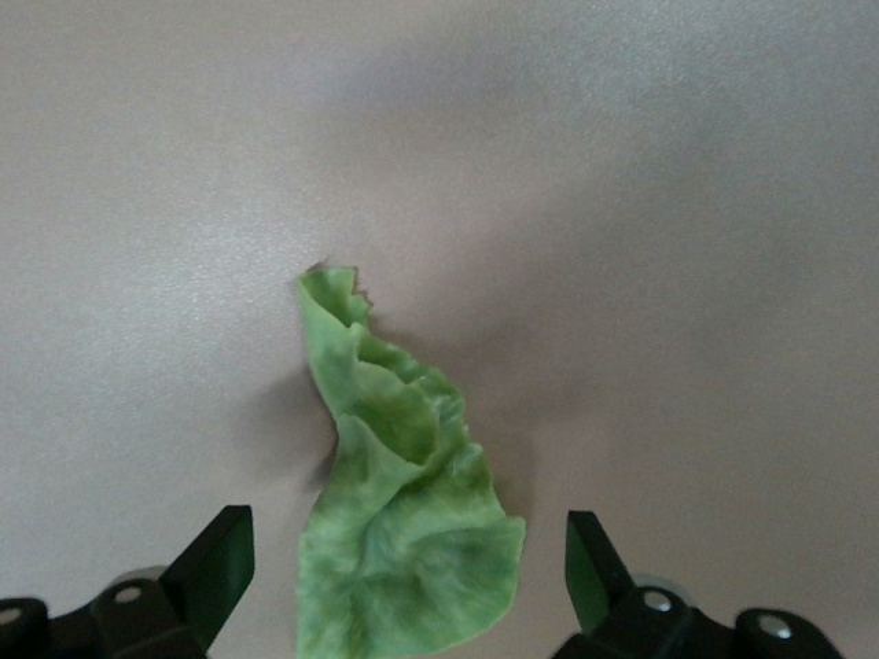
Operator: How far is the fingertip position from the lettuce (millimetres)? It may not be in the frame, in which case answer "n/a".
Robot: 7 millimeters
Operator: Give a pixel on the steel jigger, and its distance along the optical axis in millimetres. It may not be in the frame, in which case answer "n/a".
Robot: n/a
